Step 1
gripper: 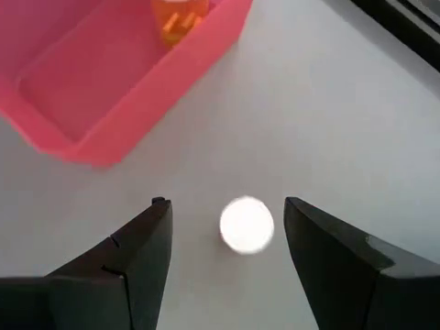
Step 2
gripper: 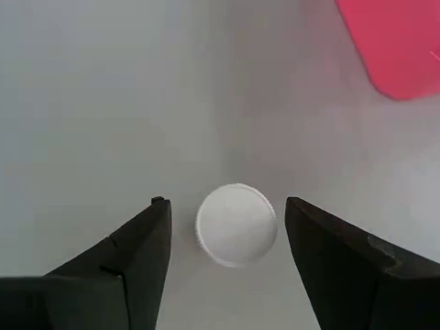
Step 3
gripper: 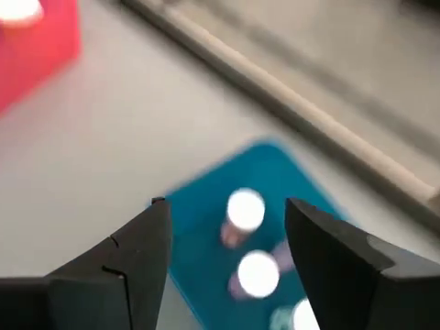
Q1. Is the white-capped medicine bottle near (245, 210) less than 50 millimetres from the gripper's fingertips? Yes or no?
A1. no

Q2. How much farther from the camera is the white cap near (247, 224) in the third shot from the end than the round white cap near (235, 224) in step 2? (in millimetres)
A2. 48 millimetres

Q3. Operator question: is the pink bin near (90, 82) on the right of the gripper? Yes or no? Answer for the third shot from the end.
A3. no

